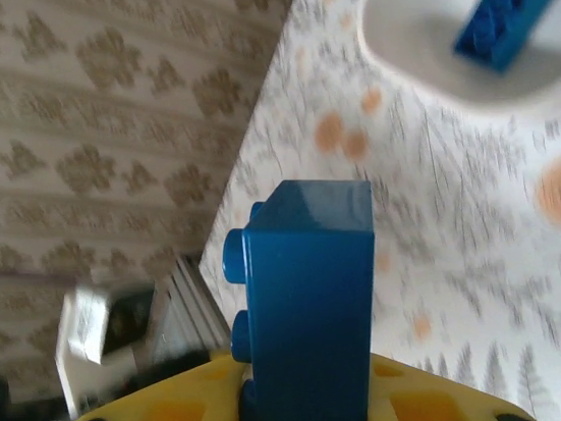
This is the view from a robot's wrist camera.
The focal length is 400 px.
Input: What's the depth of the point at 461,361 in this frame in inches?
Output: Estimated at 9.9 inches.
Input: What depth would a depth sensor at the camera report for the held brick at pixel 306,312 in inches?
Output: About 2.4 inches.
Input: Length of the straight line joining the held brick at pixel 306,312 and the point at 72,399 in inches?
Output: It comes to 8.6 inches.
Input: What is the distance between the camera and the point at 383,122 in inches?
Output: Looks like 12.8 inches.
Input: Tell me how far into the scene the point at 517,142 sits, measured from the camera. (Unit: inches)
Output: The camera is 9.3 inches from the point at 517,142.
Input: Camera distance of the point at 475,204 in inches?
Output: Estimated at 10.0 inches.
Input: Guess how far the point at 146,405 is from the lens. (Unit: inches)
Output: Close to 2.7 inches.
